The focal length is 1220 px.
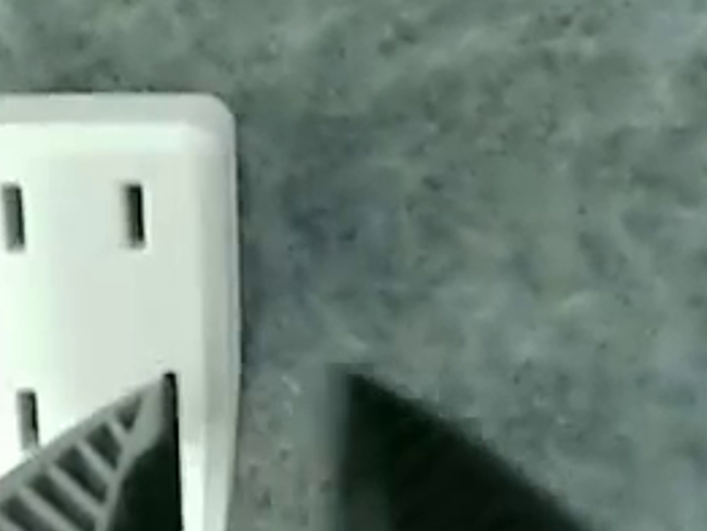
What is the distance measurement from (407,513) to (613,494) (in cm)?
5.4

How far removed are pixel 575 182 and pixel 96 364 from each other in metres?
0.06

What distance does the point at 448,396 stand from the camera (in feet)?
0.49

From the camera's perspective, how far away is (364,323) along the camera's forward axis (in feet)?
0.48

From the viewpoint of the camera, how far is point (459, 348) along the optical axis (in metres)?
0.15

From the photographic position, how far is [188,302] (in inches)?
5.14

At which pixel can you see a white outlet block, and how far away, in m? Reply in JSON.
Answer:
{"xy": [90, 269], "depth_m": 0.129}

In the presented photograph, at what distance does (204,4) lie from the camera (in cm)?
14.0

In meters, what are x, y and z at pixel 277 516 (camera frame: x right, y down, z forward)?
(-0.009, 0.031, 0.151)

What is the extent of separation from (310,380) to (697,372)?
0.152 feet

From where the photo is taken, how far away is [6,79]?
0.462 feet

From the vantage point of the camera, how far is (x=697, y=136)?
14.4 cm

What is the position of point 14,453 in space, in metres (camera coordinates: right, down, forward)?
(-0.037, 0.021, 0.134)

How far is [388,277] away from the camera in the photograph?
14.6 cm

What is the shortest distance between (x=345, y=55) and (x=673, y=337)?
5.2 cm
